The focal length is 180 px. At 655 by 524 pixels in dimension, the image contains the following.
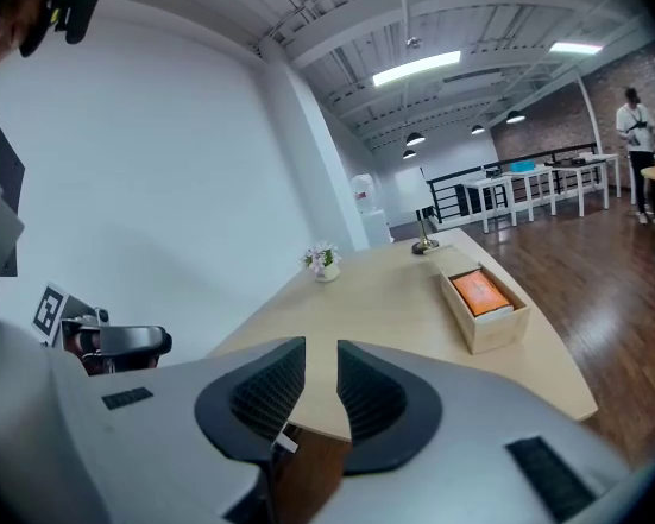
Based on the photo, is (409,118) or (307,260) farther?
(409,118)

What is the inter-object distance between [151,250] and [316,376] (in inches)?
26.38

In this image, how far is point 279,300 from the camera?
2.852ft

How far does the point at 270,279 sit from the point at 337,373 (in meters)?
0.697

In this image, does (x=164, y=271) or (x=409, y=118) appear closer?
(x=164, y=271)

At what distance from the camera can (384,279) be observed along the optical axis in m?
0.699

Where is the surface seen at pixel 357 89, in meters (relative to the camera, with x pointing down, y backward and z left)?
(-3.115, -2.444, -0.579)

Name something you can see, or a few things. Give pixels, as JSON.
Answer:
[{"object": "box", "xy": [501, 321]}]

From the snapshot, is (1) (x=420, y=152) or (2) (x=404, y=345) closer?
(2) (x=404, y=345)

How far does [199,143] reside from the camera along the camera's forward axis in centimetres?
65.3

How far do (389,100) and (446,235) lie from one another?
13.772ft

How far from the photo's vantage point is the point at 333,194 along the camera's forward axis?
1.398m

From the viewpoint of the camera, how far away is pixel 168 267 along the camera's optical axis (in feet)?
1.701

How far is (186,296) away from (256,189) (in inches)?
27.82

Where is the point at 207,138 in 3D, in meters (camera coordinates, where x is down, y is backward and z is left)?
(-0.632, -0.693, 0.616)

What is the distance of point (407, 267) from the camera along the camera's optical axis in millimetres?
716

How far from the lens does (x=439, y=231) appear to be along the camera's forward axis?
3126mm

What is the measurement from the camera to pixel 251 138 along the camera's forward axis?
976mm
